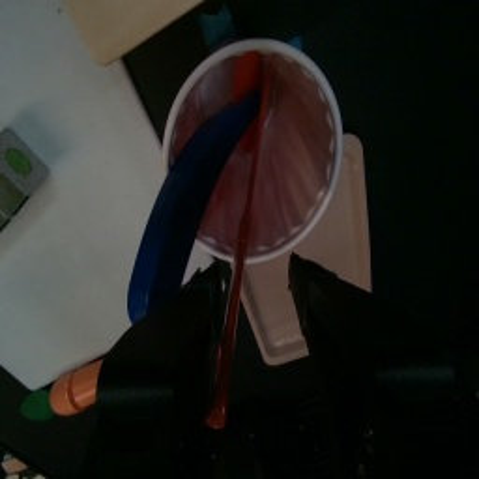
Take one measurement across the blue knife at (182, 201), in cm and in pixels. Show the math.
True size ≈ 2.2 cm
Edge pixels: (159, 191), (202, 210)
Size in the image = √((202 − 159)² + (210 − 191)²) = 47 px
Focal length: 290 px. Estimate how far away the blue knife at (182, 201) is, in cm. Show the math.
Depth = focal length × true size / size in the image = 290 × 2.2 / 47 = 13.6 cm
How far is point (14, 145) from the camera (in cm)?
21.4
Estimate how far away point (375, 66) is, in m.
0.23
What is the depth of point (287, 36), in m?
0.21
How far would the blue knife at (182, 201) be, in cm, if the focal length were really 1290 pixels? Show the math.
Depth = focal length × true size / size in the image = 1290 × 2.2 / 47 = 60.4 cm
